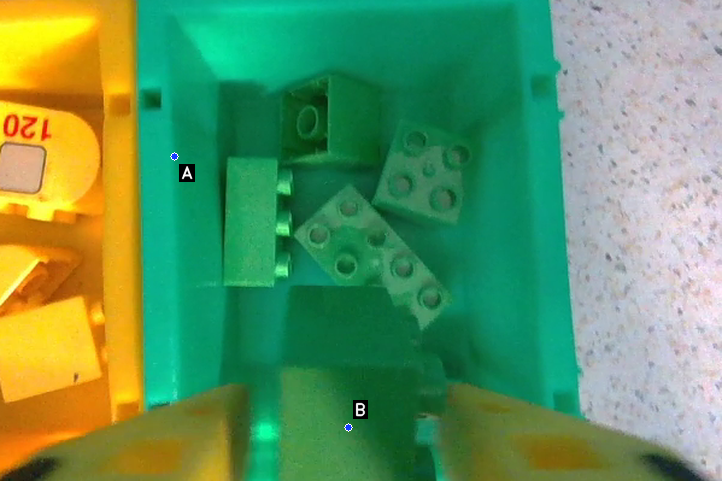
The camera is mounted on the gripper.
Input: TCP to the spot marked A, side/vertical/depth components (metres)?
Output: left by 0.049 m / up by 0.032 m / forward by 0.062 m
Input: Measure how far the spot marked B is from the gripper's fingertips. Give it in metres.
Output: around 0.018 m
